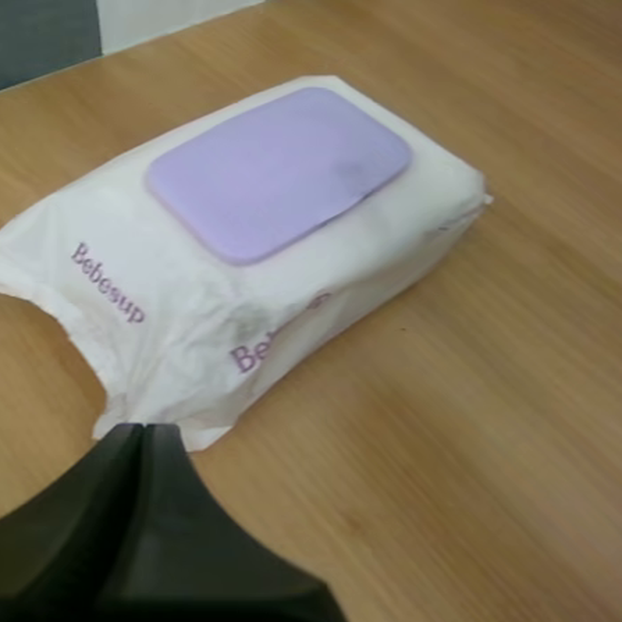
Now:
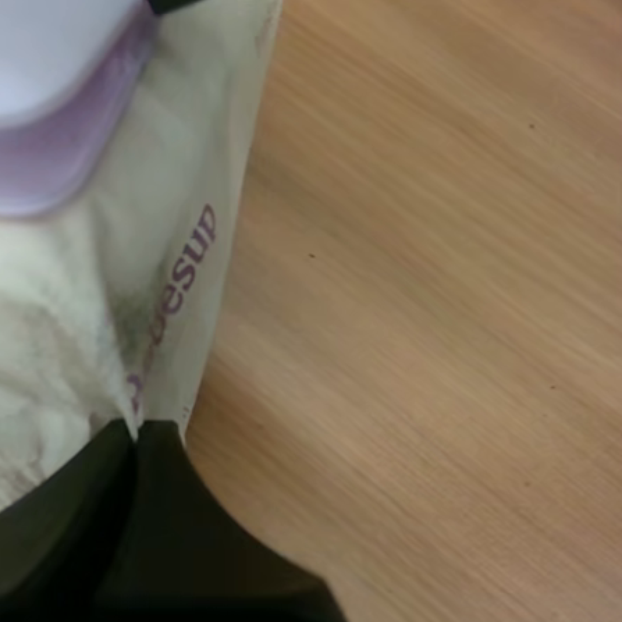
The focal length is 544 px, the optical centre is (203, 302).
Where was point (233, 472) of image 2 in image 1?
[321, 454]
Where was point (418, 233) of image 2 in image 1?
[494, 327]
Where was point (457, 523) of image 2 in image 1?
[477, 531]
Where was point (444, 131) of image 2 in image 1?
[537, 254]
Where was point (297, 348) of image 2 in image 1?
[380, 388]
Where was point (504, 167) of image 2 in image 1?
[588, 288]
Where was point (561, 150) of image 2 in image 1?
out of view
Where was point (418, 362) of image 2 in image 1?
[471, 417]
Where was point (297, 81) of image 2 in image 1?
hidden
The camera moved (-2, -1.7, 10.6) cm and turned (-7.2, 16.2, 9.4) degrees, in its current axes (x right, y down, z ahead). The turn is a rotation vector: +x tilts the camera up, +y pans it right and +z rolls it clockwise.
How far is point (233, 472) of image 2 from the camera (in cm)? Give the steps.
Same point in image 1: (321, 454)
Lens distortion: small
Corrected for the turn = (321, 454) rotated by (7.2, -16.2, -9.4) degrees = (181, 372)
Parallax in y = 372 - 472 = -100 px
Pixels from centre = 372 - 302 = 70 px
Depth = (focal length * move down - pixels from centre * move ahead) / parallax = (544 * (-1.7) - 70 * 10.6) / (-100) = (-924.8 - 742) / (-100) = -1666.8 / (-100) = 16.7 cm
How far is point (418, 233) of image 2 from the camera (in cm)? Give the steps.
Same point in image 1: (494, 327)
Lens distortion: small
Corrected for the turn = (494, 327) rotated by (7.2, -16.2, -9.4) degrees = (315, 228)
Parallax in x = 315 - 418 = -103 px
Pixels from centre = 315 - 203 = 112 px
Depth = (focal length * move right - pixels from centre * move ahead) / parallax = (544 * (-2) - 112 * 10.6) / (-103) = (-1088 - 1187.2) / (-103) = -2275.2 / (-103) = 22.1 cm
